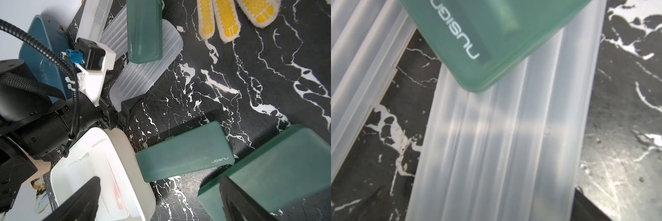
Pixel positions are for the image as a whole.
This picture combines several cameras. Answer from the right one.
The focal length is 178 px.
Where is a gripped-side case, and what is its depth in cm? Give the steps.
Position in the image: (498, 159)
Edges: (431, 110), (583, 133)
Apparent size = sqrt((583 - 431)^2 + (133 - 110)^2) = 154 px
Actual size ≈ 8.5 cm
Distance = focal length * actual size / apparent size = 178 * 8.5 / 154 = 9.8 cm
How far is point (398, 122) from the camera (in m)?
0.10
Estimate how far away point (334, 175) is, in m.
0.10
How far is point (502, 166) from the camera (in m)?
0.10
